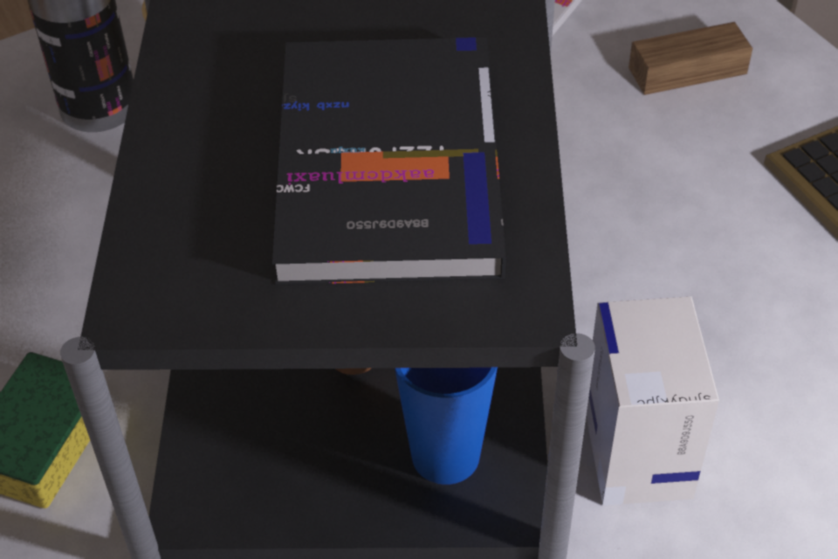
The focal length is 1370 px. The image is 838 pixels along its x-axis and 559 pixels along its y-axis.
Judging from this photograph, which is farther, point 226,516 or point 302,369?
point 302,369

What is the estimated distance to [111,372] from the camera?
1.01 meters

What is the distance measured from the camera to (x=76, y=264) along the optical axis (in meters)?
1.08

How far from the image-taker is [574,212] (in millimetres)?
1112

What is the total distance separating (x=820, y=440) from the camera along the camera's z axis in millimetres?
966

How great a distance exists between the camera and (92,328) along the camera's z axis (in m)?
0.74

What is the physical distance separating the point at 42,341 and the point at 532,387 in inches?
14.57

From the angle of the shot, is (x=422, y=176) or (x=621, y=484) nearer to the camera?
(x=422, y=176)

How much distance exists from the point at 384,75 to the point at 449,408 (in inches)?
8.25

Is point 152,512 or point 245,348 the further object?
point 152,512

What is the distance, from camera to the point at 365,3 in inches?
36.40

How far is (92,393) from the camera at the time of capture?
2.465 ft

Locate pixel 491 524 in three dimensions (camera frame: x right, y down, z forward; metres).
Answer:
(0.048, 0.162, 0.905)

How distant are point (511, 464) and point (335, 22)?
1.052 ft

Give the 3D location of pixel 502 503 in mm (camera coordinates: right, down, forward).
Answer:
(56, 150, 916)

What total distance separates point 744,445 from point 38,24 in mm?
640

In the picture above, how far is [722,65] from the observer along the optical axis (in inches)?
47.27
